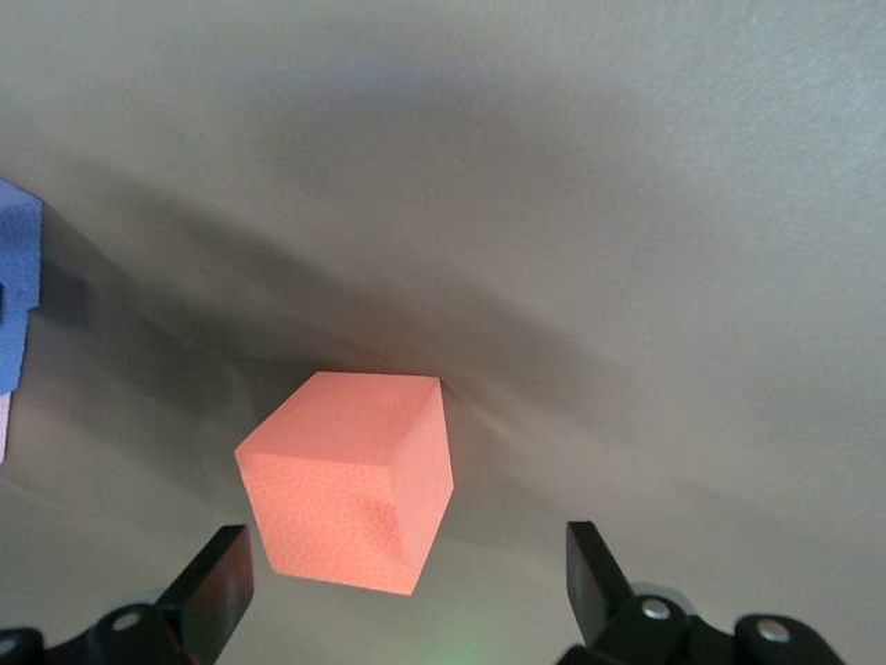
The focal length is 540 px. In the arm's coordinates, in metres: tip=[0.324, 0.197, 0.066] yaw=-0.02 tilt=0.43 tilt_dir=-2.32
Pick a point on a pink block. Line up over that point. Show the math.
Pink block: pixel (346, 470)
Going straight down, the gripper lands at: (467, 409)
Offset right in the picture ≈ -0.025 m
Offset up in the picture ≈ 0.010 m, after correcting for the viewing angle (in raw pixels, the point is below the landing spot)
Picture right, in the arm's axes = (cos(yaw), sin(yaw)) = (cos(-0.02), sin(-0.02)) = (1.000, -0.020)
Picture up, in the arm's axes = (-sin(yaw), cos(yaw)) = (0.020, 1.000)
Move = offset right × picture right + offset up × picture up = -0.025 × (1.000, -0.020) + 0.010 × (0.020, 1.000) = (-0.025, 0.011) m
New position = tip + move = (0.324, 0.197) + (-0.025, 0.011) = (0.299, 0.208) m
Distance to move = √((-0.025)² + 0.011²) = 0.027 m
Already lined up (within 0.02 m)? 0.027 ≥ 0.02, so no
